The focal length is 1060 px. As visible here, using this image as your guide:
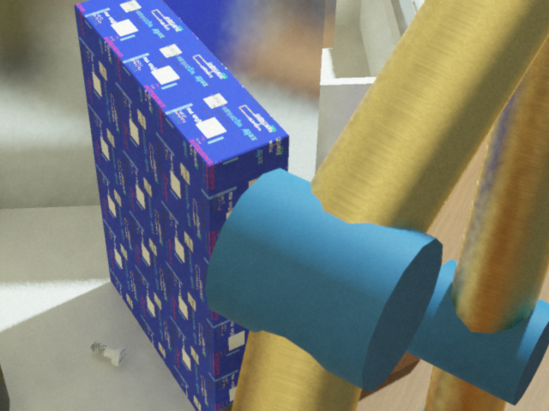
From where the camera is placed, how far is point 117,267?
2.876 ft

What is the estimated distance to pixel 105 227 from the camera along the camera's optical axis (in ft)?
2.841

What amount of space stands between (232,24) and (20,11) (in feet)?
0.551

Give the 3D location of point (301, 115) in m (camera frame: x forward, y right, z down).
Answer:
(0.927, 0.024, -0.079)

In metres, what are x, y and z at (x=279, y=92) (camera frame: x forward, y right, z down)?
(0.907, 0.004, -0.097)

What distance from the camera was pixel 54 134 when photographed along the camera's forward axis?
0.921 m

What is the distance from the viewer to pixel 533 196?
565 millimetres

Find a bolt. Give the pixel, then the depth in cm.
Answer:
(110, 353), 84.7 cm

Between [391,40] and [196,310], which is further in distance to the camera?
[391,40]

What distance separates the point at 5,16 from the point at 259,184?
482mm

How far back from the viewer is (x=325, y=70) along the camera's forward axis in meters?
1.115

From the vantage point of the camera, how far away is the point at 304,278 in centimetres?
39.9

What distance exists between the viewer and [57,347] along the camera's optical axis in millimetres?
864

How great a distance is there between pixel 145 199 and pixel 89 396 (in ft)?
0.620

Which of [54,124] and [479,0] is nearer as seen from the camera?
[479,0]

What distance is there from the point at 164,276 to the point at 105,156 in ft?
0.336

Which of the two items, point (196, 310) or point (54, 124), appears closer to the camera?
point (196, 310)

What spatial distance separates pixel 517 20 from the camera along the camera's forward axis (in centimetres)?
41.7
